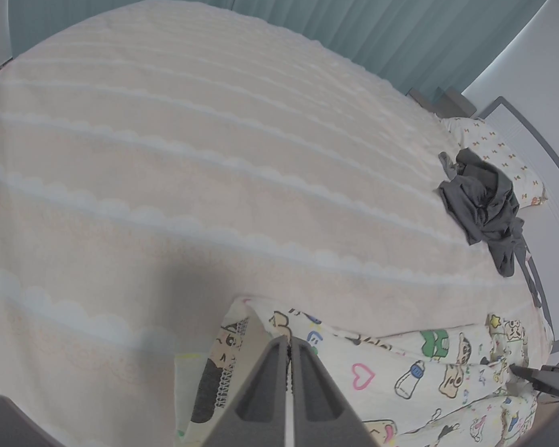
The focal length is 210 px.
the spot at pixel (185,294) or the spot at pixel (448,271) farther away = the spot at pixel (448,271)
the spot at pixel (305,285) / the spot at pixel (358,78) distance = 77.5 cm
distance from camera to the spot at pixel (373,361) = 13.3 cm
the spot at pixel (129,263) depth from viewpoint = 11.6 cm
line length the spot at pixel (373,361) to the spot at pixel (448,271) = 20.3 cm
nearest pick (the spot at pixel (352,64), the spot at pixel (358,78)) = the spot at pixel (358,78)
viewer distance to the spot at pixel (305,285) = 15.5 cm
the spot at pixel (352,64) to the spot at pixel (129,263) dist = 107.2 cm
